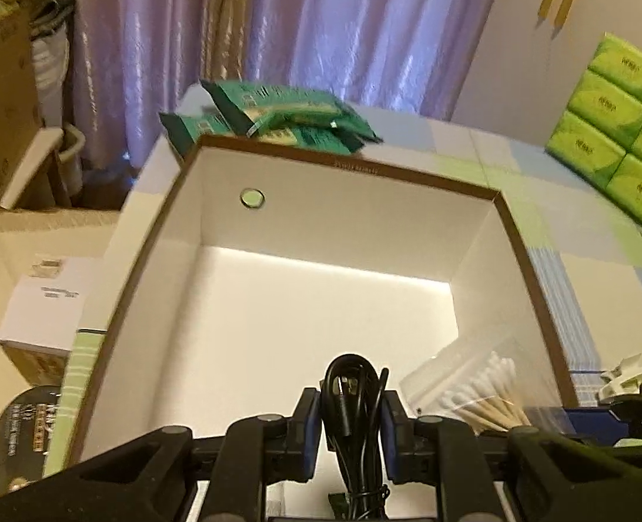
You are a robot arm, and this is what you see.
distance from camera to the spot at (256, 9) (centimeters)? 123.4 cm
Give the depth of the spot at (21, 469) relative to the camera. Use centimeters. 29.9 cm
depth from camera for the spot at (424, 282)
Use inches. 16.0 in
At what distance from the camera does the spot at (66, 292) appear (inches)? 16.9 in
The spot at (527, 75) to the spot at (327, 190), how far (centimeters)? 95.9 cm
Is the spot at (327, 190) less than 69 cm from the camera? Yes
